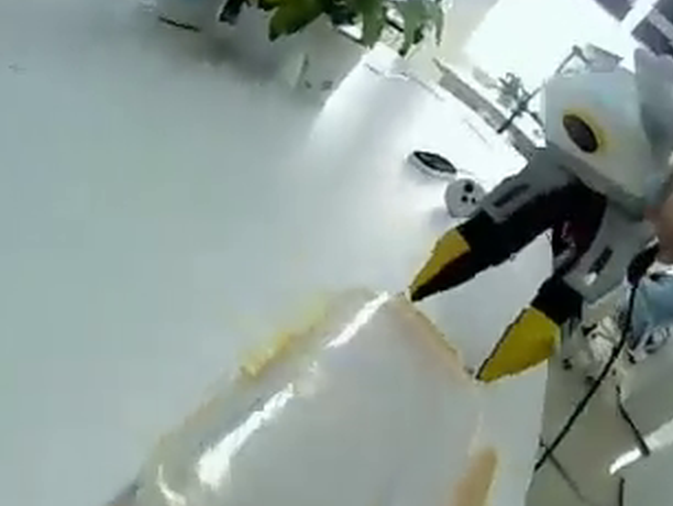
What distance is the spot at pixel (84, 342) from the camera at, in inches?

approx. 8.3 in

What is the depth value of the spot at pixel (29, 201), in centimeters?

approx. 25.7 cm

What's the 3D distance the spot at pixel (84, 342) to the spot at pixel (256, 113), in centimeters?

approx. 38.9 cm

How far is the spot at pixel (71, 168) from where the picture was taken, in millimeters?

approx. 300 mm

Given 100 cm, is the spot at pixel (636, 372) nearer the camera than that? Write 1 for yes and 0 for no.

0

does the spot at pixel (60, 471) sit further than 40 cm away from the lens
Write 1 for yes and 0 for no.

0

